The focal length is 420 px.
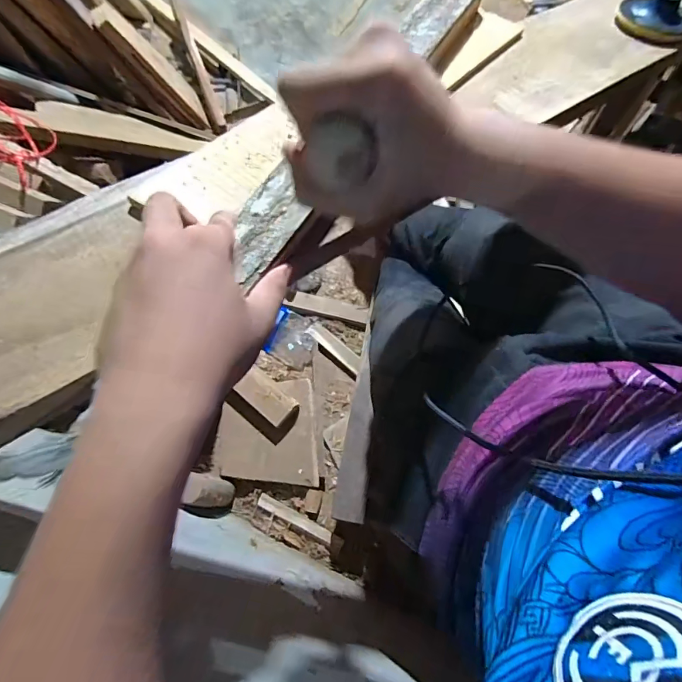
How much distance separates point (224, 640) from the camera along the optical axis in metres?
0.33

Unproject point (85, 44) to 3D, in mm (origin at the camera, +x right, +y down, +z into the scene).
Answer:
(-655, -758, 1074)

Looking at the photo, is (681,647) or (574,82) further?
(574,82)

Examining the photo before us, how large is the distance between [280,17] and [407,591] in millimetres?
1849

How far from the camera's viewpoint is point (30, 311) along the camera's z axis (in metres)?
0.28

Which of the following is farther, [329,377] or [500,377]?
[329,377]

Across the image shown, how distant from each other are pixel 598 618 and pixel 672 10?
650mm

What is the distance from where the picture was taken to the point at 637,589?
160 mm

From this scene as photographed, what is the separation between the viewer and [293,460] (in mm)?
968

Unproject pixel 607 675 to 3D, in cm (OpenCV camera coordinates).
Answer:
(8.8, 11.0, 13.8)

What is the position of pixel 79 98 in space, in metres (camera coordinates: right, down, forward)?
(-0.691, -0.640, 1.109)

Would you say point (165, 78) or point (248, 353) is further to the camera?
point (165, 78)

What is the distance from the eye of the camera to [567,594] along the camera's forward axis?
181 millimetres

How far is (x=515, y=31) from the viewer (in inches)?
19.25

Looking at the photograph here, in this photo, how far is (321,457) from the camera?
0.99m

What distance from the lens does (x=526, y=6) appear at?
153.9 centimetres

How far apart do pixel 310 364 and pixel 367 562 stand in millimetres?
475

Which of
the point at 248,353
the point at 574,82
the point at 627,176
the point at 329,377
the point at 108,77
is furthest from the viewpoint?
the point at 108,77

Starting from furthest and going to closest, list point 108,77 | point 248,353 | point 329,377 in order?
point 108,77 → point 329,377 → point 248,353

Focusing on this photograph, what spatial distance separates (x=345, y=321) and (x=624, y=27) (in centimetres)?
75.5

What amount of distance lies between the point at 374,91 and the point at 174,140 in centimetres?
121.2

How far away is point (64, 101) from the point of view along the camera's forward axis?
1079 millimetres

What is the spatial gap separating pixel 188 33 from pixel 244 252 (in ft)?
5.23
